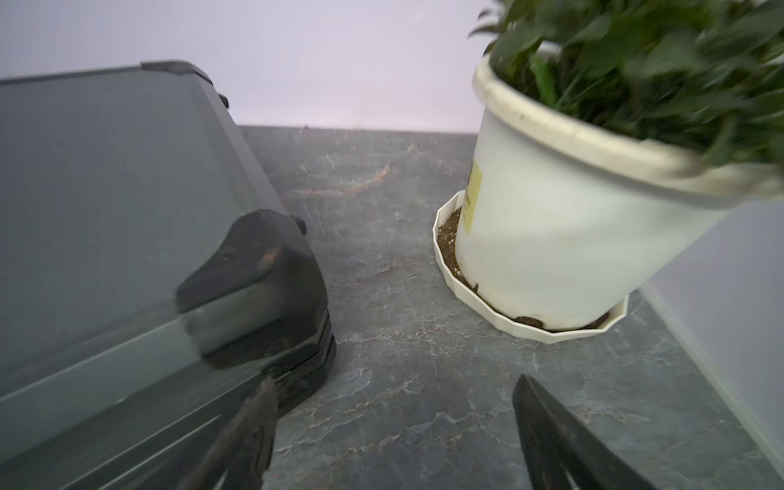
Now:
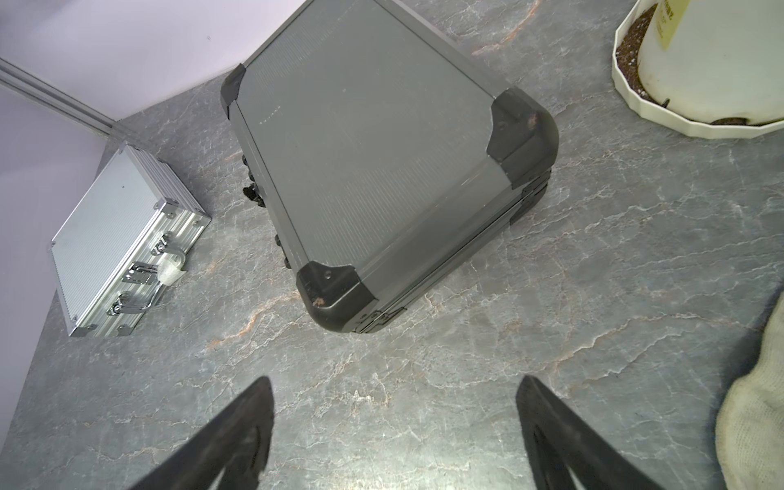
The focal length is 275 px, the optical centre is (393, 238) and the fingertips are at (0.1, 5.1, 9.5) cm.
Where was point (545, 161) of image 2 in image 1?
[284, 326]
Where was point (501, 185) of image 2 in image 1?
[174, 361]
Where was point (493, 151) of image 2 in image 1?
[186, 289]
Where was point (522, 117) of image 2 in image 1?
[259, 248]
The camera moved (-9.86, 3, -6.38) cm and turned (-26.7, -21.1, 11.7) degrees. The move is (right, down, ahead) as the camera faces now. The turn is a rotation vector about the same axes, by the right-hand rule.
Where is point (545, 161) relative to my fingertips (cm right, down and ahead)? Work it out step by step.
In image 1: (284, 326)
Lens distortion: small
Without the rotation = (284, 326) rotated by (26.7, 21.1, -11.7) degrees = (399, 201)
Disparity in x = 399 − 545 = -146 px
Pixels from centre = 399 − 393 = 6 px
Depth = (focal length × move right − pixels from centre × move ahead) / disparity = (275 × (-9.86) − 6 × (-6.38)) / (-146) = (-2711.5 − (-38.28)) / (-146) = -2673.22 / (-146) = 18.3 cm
Right of the camera ≈ 10.1 cm
Down from the camera ≈ -4.8 cm
Offset = (right, down, depth) − fingertips = (10.1, -4.8, 18.3) − (0.1, 5.1, 9.5) = (10.0, -9.9, 8.8) cm
Between the fingers? no
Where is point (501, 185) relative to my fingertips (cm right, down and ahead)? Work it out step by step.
In image 1: (174, 361)
Lens distortion: small
Without the rotation = (174, 361) rotated by (26.7, 21.1, -11.7) degrees = (329, 239)
Disparity in x = 329 − 501 = -172 px
Pixels from centre = 329 − 393 = -64 px
Depth = (focal length × move right − pixels from centre × move ahead) / disparity = (275 × (-9.86) − (-64) × (-6.38)) / (-172) = (-2711.5 − 408.32) / (-172) = -3119.82 / (-172) = 18.1 cm
Right of the camera ≈ 7.1 cm
Down from the camera ≈ -3.2 cm
Offset = (right, down, depth) − fingertips = (7.1, -3.2, 18.1) − (0.1, 5.1, 9.5) = (7.0, -8.3, 8.6) cm
Between the fingers? no
